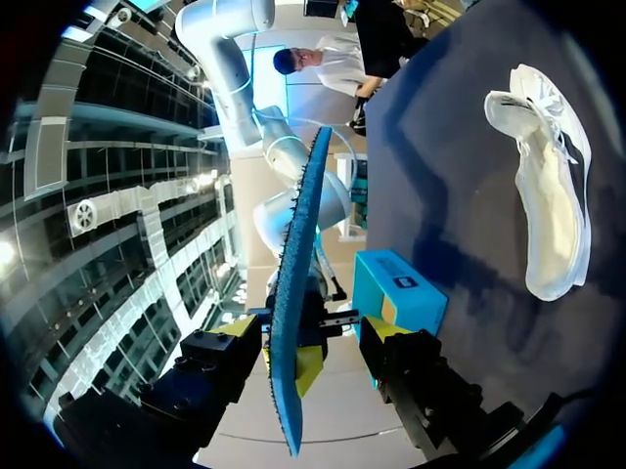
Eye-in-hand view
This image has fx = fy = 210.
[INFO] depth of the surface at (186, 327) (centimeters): 432
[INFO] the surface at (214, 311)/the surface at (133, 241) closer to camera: surface at (133, 241)
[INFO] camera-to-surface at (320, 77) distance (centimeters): 113
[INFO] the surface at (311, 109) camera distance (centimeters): 181
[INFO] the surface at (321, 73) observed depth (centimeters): 110
